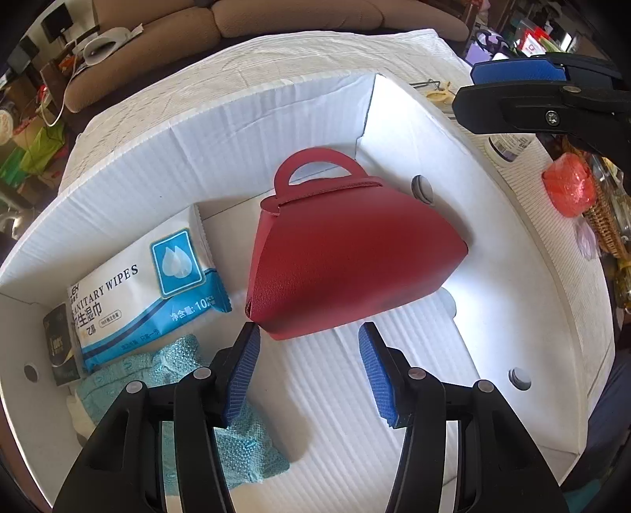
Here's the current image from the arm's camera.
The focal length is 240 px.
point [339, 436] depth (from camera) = 142 mm.
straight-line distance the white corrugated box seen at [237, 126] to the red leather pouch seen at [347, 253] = 100 mm.
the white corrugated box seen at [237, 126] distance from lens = 126 mm.
